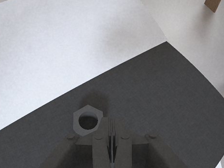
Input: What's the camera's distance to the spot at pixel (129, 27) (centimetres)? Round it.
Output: 32 centimetres
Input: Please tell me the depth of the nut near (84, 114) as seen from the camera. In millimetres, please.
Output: 191 millimetres
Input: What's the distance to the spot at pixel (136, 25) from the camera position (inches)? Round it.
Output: 13 inches
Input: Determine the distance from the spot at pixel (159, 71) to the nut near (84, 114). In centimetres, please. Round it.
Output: 15 centimetres
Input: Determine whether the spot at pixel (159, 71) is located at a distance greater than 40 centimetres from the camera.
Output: no
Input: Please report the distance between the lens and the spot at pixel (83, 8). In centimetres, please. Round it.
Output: 36 centimetres
